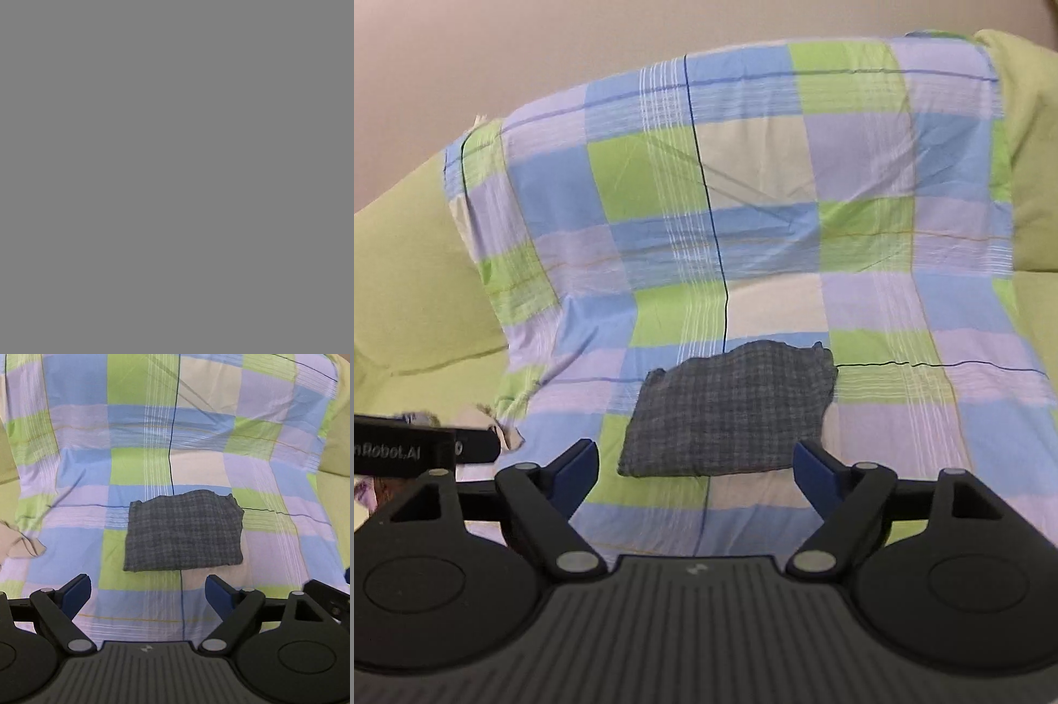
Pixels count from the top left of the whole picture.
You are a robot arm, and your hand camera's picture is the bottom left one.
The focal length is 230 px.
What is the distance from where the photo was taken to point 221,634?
0.069m

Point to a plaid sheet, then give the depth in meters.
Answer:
(87, 472), 0.608 meters

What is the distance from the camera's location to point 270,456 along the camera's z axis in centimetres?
70.4

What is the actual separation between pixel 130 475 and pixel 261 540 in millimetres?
392

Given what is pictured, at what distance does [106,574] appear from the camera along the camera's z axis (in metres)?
0.456

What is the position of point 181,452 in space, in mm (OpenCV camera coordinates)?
(21, -230, 666)

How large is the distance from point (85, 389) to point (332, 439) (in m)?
0.837

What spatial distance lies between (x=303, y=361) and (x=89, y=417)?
646 millimetres

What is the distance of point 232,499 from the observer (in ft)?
1.906

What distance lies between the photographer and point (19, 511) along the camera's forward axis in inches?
19.91

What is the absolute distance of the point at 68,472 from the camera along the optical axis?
0.592m

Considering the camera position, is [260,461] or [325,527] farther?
[260,461]

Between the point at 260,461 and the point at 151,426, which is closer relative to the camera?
the point at 151,426

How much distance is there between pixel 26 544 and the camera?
447 millimetres

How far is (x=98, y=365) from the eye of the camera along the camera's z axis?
41.3 cm

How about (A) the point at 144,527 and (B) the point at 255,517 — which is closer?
(A) the point at 144,527

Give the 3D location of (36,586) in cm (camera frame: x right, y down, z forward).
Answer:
(-28.6, 12.4, 40.5)

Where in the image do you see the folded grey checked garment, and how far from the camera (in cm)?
[183, 532], 50.1 cm

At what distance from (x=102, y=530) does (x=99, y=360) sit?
0.412 metres
